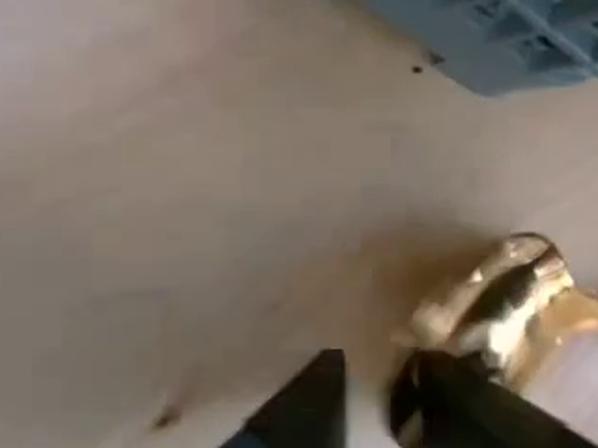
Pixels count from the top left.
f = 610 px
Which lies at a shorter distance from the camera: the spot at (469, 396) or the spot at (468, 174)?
The spot at (469, 396)
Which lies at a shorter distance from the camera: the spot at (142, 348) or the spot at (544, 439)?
The spot at (544, 439)
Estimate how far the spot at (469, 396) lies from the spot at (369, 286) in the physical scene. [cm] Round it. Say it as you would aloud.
Four centimetres
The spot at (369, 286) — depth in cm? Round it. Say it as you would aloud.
Twelve centimetres
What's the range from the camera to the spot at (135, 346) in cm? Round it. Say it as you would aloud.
Ten centimetres
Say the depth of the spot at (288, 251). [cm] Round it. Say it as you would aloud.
Eleven centimetres
